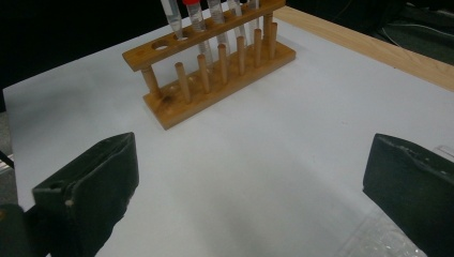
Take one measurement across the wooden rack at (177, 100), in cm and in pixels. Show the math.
Real size ≈ 19.2 cm
Edges: (150, 88), (276, 27)
Size in pixels = √((276 − 150)² + (88 − 27)²) = 140 px
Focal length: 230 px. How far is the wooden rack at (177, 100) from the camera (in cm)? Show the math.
Distance from the camera = focal length × real size ÷ size in pixels = 230 × 19.2 ÷ 140 = 31.5 cm
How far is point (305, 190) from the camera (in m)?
0.234
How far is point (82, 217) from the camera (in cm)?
5.8
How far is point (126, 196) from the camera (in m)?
0.077
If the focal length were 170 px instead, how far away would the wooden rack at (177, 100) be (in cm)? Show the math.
Distance from the camera = focal length × real size ÷ size in pixels = 170 × 19.2 ÷ 140 = 23.3 cm
